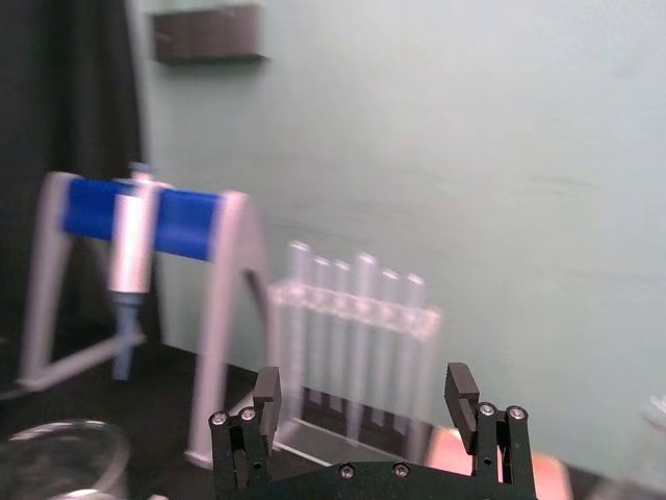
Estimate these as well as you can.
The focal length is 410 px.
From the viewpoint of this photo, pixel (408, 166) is 72.2 cm away.
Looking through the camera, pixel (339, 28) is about 71.6 cm away.
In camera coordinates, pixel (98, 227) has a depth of 48.3 cm.
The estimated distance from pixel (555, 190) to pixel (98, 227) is 64.9 cm.
